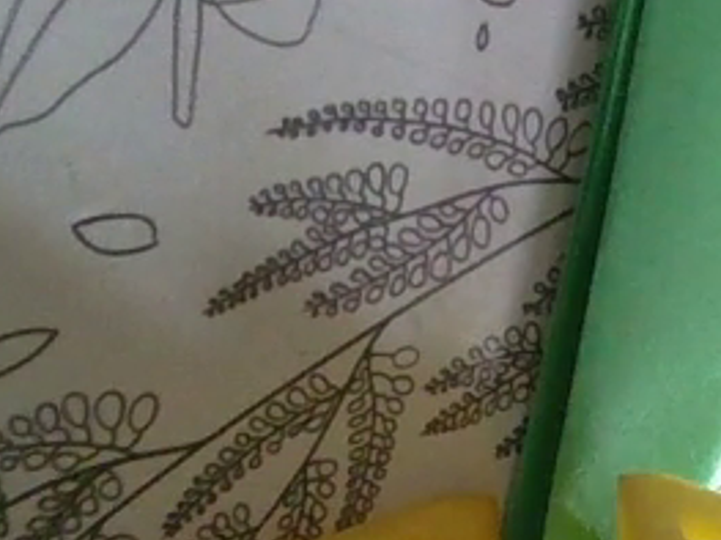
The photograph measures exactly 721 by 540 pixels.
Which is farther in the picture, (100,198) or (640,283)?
(640,283)

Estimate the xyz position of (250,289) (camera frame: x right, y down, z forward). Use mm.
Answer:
(-8, 1, 82)

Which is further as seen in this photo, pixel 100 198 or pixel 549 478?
pixel 549 478

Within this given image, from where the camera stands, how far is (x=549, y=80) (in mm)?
90

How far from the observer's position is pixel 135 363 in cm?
8.0

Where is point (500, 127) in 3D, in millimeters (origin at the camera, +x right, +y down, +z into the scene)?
(12, -12, 88)

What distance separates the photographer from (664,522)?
0.081 m

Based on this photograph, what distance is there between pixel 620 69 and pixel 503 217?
0.056ft

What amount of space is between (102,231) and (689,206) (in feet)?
0.170

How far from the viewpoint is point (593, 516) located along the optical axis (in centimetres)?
10.0

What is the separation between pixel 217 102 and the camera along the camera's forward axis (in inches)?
3.07

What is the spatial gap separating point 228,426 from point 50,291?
1.7 cm

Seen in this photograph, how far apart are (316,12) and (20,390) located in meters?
0.033

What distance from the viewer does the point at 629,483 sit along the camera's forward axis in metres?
0.088

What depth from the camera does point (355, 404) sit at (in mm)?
88

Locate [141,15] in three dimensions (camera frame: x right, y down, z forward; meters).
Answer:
(-0.015, -0.017, 0.074)

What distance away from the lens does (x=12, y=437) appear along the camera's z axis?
0.077 meters

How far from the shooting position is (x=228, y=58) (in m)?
0.078

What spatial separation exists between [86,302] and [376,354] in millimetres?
23
